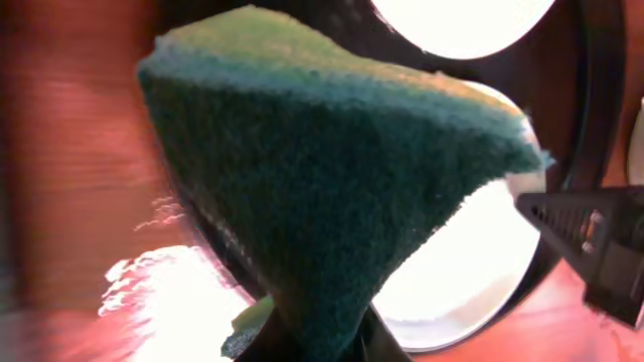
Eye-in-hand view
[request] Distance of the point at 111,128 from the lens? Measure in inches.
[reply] About 6.4 inches
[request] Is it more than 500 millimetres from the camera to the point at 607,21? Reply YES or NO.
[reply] NO
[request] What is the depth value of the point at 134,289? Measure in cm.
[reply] About 17.9 centimetres
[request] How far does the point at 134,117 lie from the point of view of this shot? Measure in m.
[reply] About 0.166 metres
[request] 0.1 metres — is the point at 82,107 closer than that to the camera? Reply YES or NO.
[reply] NO
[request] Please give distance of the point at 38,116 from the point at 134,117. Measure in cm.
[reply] About 3.9 centimetres
